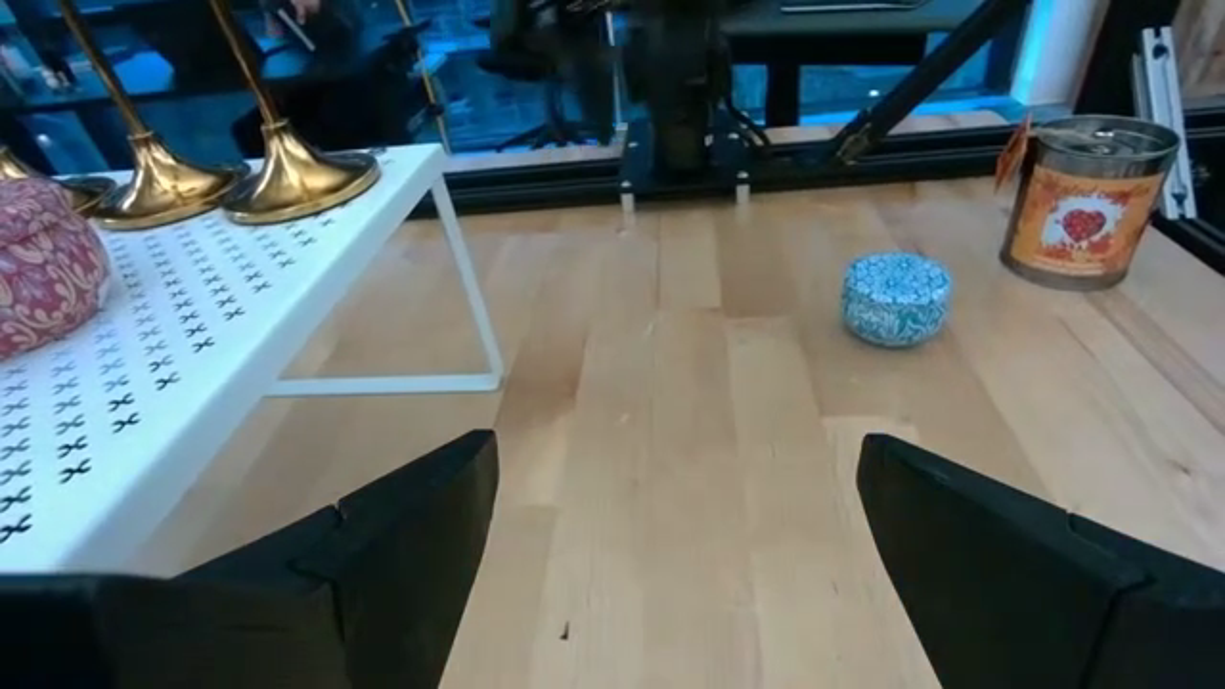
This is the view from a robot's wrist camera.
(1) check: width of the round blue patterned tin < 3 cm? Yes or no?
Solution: No.
